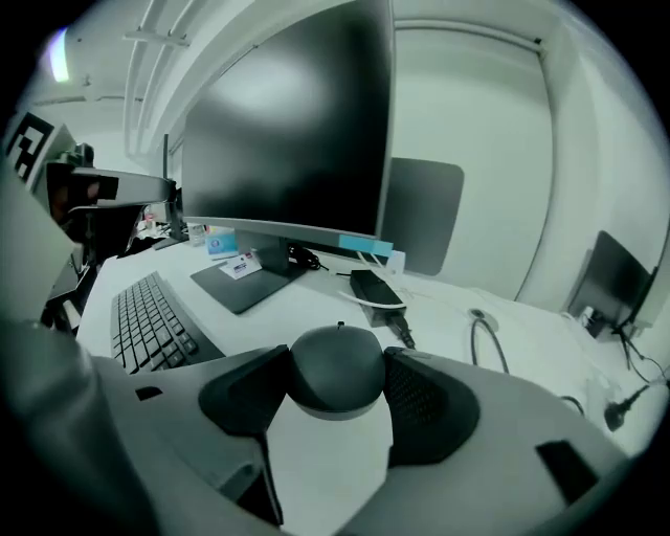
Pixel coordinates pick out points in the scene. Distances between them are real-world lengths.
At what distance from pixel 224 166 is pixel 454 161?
0.562 m

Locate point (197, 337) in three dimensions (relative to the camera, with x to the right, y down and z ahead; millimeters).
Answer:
(-149, 75, 129)

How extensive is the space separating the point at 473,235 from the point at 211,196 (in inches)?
25.98

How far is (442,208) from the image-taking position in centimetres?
26.0

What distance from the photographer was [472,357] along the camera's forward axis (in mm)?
136

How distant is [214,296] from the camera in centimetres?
22.3

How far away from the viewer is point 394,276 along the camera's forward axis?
1.124 ft

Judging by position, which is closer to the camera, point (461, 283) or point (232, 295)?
point (232, 295)

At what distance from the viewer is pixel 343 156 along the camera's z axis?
0.382 ft

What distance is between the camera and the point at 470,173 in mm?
334

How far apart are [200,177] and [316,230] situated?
0.995ft

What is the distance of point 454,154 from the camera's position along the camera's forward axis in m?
0.334

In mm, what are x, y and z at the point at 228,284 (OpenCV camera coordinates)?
(-198, 30, 257)

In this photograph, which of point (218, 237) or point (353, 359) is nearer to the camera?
point (353, 359)

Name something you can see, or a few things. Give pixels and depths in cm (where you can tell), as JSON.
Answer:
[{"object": "rounded dark grey mouse", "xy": [336, 367], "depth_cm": 8.2}, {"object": "bright ceiling light", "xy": [58, 52]}]

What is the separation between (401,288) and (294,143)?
0.288m

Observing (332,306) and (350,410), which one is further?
(332,306)

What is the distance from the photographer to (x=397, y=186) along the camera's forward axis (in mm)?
280
